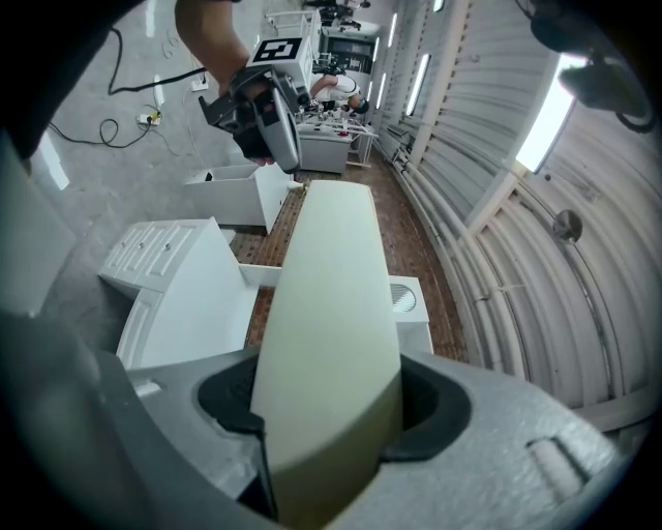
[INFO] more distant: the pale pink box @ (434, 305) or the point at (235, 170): not in this picture
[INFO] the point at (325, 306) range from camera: 88 mm
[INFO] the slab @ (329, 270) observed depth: 100 mm
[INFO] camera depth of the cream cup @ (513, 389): no cream cup visible
